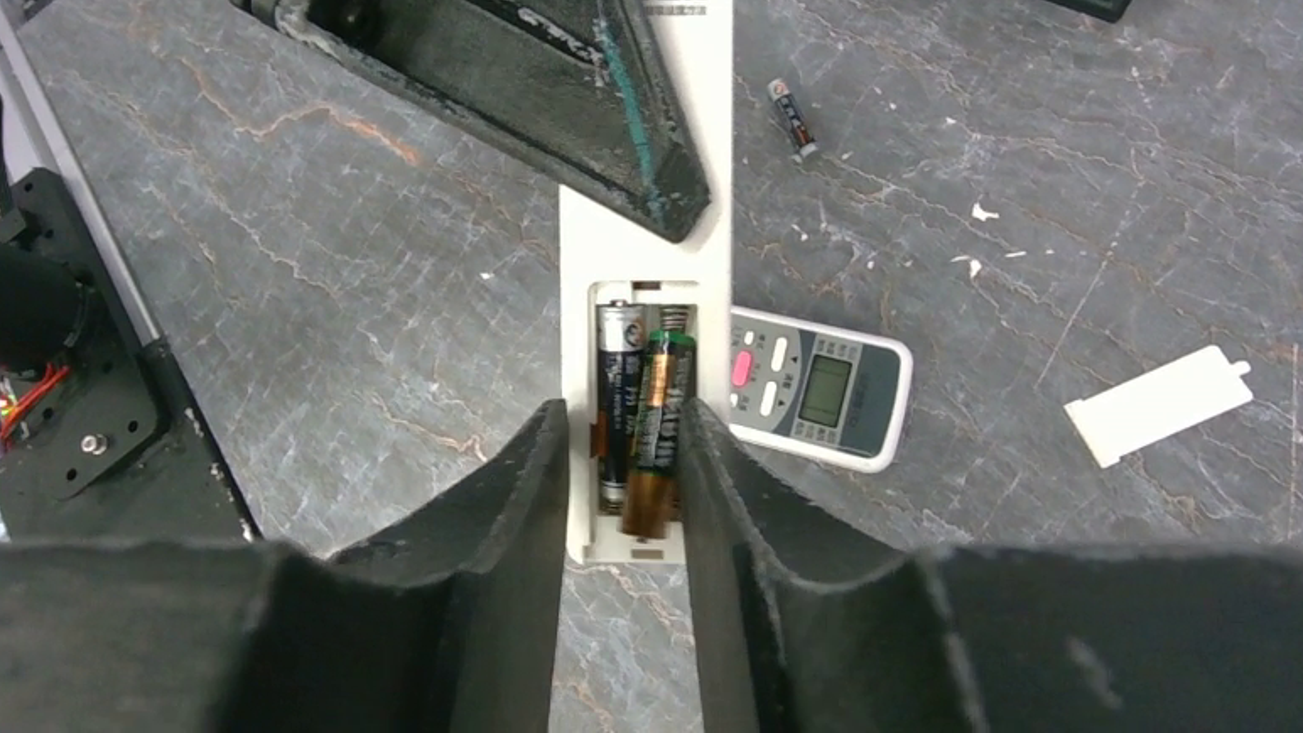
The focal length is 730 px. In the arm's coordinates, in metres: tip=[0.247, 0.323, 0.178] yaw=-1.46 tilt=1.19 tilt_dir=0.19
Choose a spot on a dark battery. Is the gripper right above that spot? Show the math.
Dark battery: at (669, 379)
Spot straight below the gripper: (626, 413)
Error right in the image ≈ 0.009 m
Error up in the image ≈ 0.006 m
Image right, in the arm's axes = (cos(yaw), sin(yaw)) = (cos(-1.46), sin(-1.46)) = (0.111, -0.994)
Image up, in the arm's axes = (-sin(yaw), cos(yaw)) = (0.994, 0.111)
Move = error right × image right + error up × image up = 0.009 × (0.111, -0.994) + 0.006 × (0.994, 0.111) = (0.007, -0.008) m
Target = tip + move = (0.247, 0.323) + (0.007, -0.008) = (0.254, 0.315) m
Length of the move = √(0.007² + (-0.008)²) = 0.011 m
Lined up (within 0.02 m)? 0.011 < 0.02, so yes
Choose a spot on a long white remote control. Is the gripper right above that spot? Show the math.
Long white remote control: at (817, 374)
Spot straight below the gripper: (626, 413)
Error right in the image ≈ 0.046 m
Error up in the image ≈ 0.040 m
Image right, in the arm's axes = (cos(yaw), sin(yaw)) = (cos(-1.46), sin(-1.46)) = (0.111, -0.994)
Image up, in the arm's axes = (-sin(yaw), cos(yaw)) = (0.994, 0.111)
Move = error right × image right + error up × image up = 0.046 × (0.111, -0.994) + 0.040 × (0.994, 0.111) = (0.045, -0.041) m
Target = tip + move = (0.247, 0.323) + (0.045, -0.041) = (0.292, 0.282) m
Length of the move = √(0.045² + (-0.041)²) = 0.061 m
Lined up (within 0.02 m)? 0.061 ≥ 0.02, so no
